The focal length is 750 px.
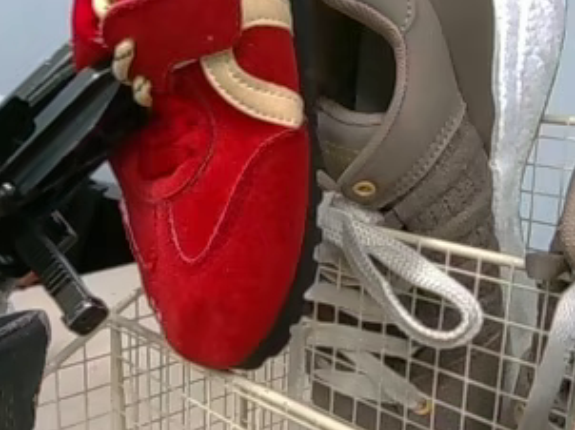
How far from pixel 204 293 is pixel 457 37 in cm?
13.0

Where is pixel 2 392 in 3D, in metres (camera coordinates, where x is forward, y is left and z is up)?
(0.083, 0.033, -0.020)

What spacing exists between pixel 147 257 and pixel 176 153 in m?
0.034

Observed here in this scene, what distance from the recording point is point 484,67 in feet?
0.898

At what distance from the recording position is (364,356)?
26.9cm

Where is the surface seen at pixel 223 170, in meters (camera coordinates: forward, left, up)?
(0.209, 0.018, 0.012)

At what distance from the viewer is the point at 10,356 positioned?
3.35 inches

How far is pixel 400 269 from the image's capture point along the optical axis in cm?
23.9

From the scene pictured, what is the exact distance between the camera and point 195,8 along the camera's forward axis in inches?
7.74

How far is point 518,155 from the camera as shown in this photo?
28.6 cm

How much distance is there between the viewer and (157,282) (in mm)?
223

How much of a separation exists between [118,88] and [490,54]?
139 mm

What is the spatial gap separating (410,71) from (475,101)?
0.106ft

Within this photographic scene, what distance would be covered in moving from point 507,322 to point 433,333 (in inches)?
0.95

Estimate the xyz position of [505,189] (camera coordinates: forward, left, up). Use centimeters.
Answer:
(27.7, -7.9, 0.9)

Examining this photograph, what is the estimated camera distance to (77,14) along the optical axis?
216 mm

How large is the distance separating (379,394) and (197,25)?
14.6cm

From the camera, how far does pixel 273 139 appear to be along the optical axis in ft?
0.678
